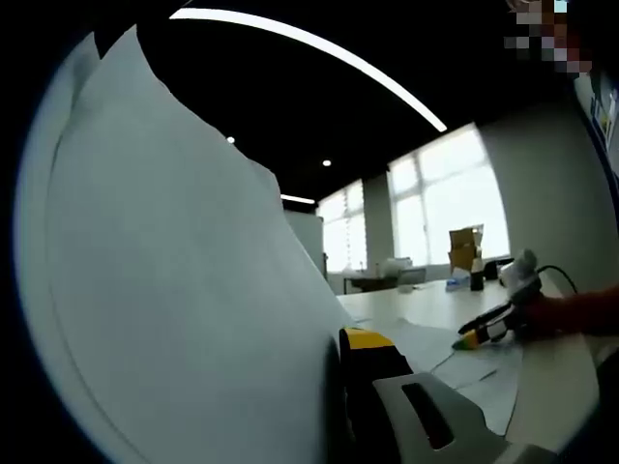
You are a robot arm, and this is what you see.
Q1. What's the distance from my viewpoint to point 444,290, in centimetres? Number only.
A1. 105.3

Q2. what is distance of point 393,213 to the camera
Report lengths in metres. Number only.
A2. 3.159

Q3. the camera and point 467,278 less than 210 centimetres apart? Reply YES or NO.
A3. YES

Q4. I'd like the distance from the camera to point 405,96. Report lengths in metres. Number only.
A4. 1.671

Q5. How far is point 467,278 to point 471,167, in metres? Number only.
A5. 1.800

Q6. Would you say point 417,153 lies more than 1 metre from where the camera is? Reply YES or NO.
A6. YES

